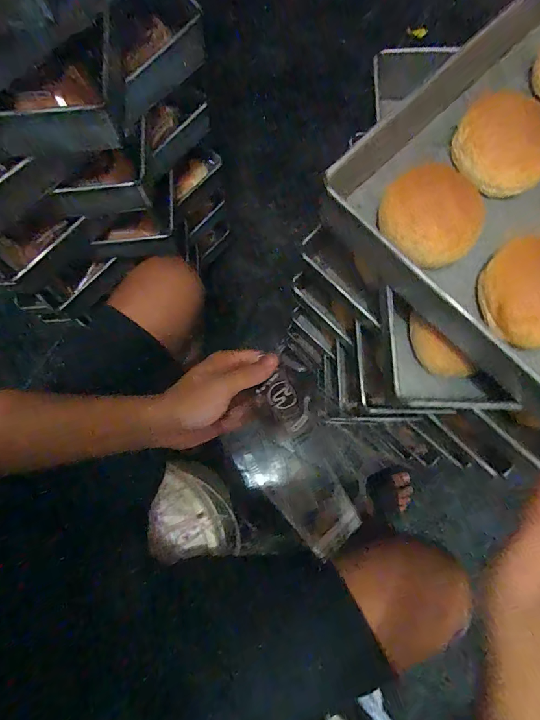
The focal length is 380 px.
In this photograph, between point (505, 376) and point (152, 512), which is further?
point (152, 512)

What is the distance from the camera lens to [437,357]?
1.275 ft

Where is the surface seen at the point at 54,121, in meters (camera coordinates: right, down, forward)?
(-0.213, -0.236, 0.371)

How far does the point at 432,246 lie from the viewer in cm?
34.7

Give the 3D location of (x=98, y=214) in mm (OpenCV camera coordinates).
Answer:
(-240, -204, 525)

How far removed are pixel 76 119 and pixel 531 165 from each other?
44.1 cm

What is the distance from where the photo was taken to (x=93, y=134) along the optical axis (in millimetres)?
393

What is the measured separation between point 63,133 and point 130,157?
0.07 m

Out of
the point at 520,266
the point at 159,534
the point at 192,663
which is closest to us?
the point at 520,266

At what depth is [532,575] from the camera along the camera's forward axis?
0.20 meters

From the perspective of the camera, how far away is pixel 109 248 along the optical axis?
609mm

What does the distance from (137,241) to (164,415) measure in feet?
1.18

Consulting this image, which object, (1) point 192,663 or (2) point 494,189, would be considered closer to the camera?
(2) point 494,189

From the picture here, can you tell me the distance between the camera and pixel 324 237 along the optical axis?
471 mm

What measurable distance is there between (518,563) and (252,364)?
0.801ft

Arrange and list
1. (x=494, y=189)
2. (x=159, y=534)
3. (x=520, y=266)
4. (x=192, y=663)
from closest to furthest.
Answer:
(x=520, y=266)
(x=494, y=189)
(x=192, y=663)
(x=159, y=534)

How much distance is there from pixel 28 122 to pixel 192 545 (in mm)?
559

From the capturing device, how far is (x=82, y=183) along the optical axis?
0.47m

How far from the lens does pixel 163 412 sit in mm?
343

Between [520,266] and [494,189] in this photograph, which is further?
[494,189]

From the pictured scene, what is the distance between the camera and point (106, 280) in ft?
2.21

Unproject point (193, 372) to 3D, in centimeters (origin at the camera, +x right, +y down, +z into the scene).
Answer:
(-7.2, 1.1, 35.4)

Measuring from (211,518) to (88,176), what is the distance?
1.602 ft
